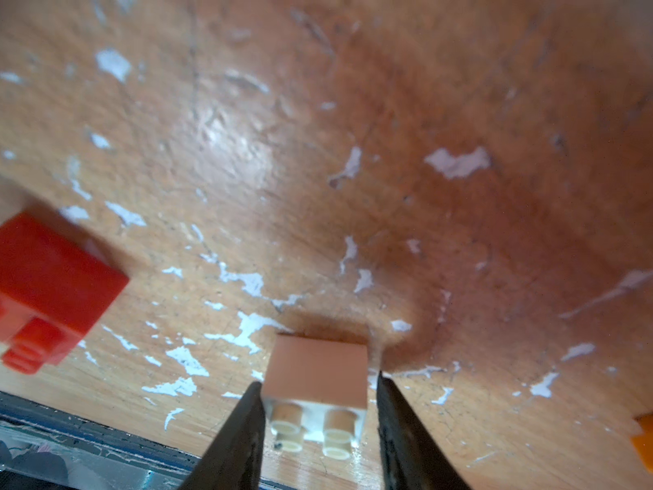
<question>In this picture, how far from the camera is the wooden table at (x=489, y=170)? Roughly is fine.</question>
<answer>5 cm</answer>
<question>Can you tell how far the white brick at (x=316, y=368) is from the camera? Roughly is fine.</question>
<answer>9 cm</answer>
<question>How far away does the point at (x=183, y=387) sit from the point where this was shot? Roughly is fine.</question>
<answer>14 cm</answer>
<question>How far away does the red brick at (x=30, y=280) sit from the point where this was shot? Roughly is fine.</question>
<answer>7 cm</answer>
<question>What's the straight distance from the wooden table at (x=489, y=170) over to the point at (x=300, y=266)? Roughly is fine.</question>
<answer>5 cm</answer>
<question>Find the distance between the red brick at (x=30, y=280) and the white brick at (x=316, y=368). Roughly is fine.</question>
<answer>8 cm</answer>
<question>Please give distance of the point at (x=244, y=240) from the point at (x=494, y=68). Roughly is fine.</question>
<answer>6 cm</answer>
